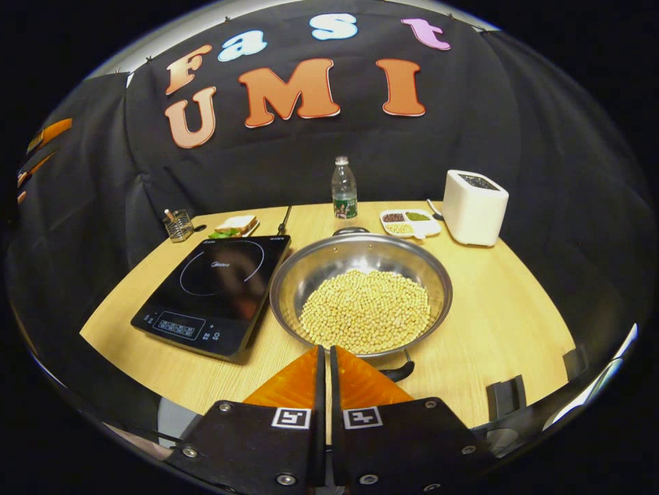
How far into the scene is the surface at 173,190, counting from the camera, in millimeters? No need to be exact.
Answer: 757 mm
How far into the scene is the surface at 206,170, counting from the camera, in millimeters? No need to be exact.
Answer: 721 mm
How far into the scene is the surface at 332,213, counting from the camera, in millimeters? No need to be exact.
Answer: 691 mm
How far into the scene is the surface at 349,206, counting from the camera, in millimeters? No need to be exact.
Answer: 506 mm
